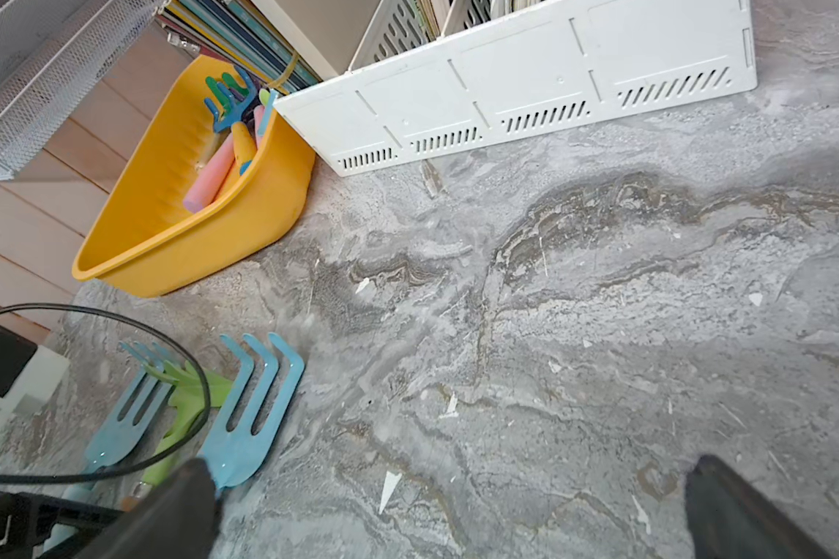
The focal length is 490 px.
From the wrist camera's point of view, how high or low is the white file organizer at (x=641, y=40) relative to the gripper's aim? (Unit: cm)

4.3 up

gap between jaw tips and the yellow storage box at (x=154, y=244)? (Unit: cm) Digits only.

40.5

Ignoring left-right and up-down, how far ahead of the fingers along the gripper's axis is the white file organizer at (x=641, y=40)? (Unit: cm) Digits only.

22.5

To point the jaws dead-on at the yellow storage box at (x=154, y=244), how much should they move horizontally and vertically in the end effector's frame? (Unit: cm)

25.4 to the left and 12.2 down

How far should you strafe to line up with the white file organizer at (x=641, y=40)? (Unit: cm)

10.3 to the right

